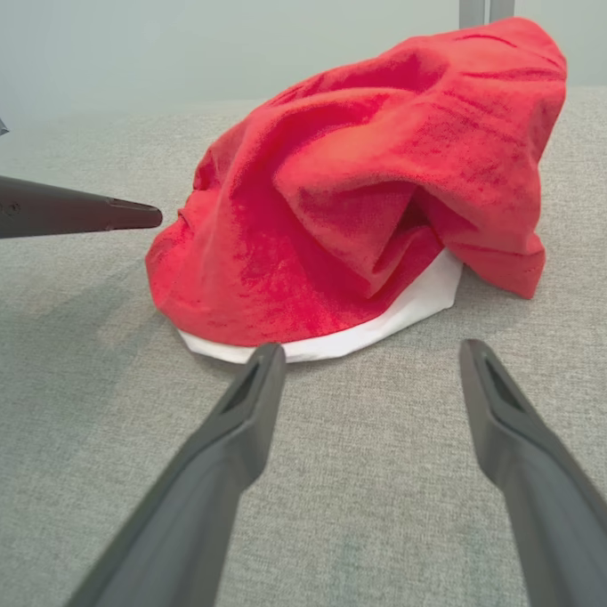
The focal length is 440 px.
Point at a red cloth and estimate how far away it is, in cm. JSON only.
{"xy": [374, 172], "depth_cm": 15.0}
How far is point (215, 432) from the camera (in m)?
0.079
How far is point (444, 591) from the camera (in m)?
0.154
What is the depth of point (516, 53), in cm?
15.0
